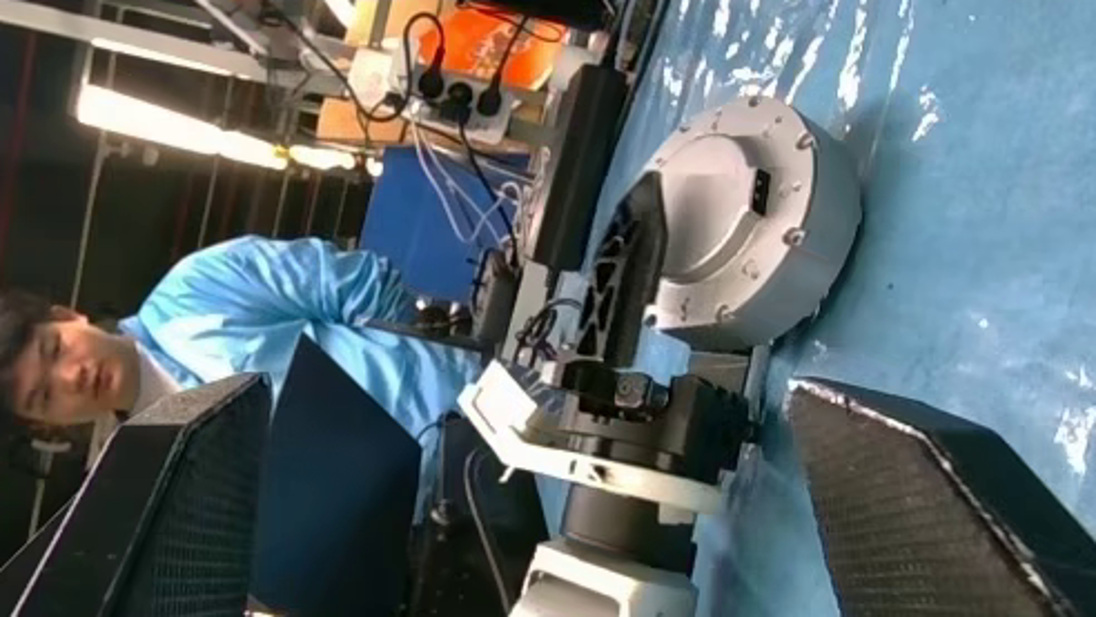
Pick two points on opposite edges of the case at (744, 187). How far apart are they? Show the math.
Real size ≈ 8.8 cm
Edges: (735, 100), (761, 344)
Apparent size = √((761 - 735)² + (344 - 100)²) = 245 px
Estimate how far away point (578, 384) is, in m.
0.309
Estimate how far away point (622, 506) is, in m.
0.315
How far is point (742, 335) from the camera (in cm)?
30.6
